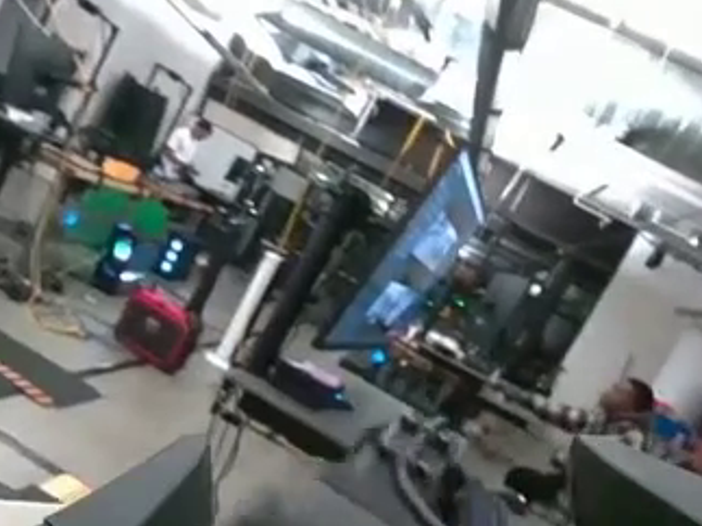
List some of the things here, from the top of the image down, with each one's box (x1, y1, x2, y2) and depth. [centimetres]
1. silver ventilation duct: [261, 2, 437, 98], 472.6 cm
2. computer monitor: [315, 150, 487, 350], 146.2 cm
3. red portable case: [115, 287, 200, 374], 444.5 cm

